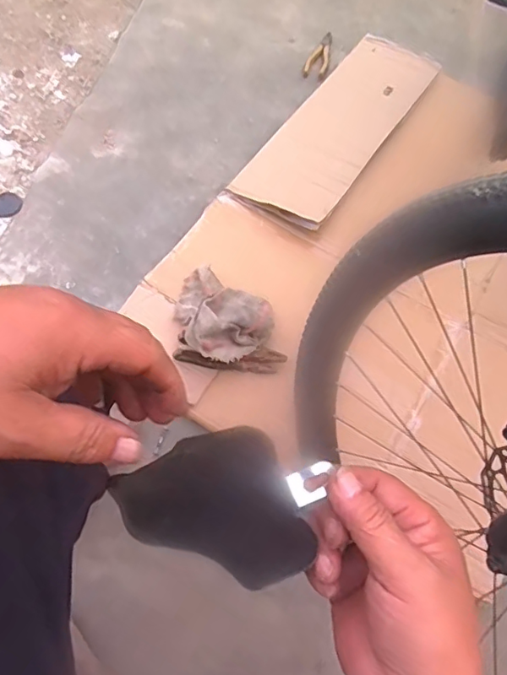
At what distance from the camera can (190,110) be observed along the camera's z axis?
1.116 metres

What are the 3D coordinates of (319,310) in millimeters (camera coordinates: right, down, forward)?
(77, -32, 615)

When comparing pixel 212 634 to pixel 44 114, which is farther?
pixel 44 114

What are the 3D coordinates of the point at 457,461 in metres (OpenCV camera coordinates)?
(0.299, 0.181, 0.779)

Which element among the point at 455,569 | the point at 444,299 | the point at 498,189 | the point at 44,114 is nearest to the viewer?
the point at 455,569

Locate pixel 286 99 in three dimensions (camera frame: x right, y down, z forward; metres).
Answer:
(0.072, -0.516, 1.149)

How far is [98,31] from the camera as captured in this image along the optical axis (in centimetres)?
121.8

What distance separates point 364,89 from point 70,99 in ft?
2.064

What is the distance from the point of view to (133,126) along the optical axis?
1088 mm

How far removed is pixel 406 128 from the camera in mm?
1064

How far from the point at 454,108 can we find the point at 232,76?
476mm

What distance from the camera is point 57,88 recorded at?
115.6 cm

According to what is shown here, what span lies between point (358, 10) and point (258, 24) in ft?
0.812

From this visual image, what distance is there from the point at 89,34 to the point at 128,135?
0.337m

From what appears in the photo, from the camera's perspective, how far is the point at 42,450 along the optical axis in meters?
0.227

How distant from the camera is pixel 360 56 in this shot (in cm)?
116.0

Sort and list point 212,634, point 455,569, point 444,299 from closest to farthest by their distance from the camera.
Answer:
point 455,569, point 212,634, point 444,299

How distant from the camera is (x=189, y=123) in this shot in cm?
110.2

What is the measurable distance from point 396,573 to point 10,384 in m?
0.195

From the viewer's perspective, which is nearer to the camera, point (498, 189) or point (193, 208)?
point (498, 189)

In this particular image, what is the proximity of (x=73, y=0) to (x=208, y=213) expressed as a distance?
0.734 m

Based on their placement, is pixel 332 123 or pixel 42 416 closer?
pixel 42 416

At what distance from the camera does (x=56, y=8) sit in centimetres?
124.0
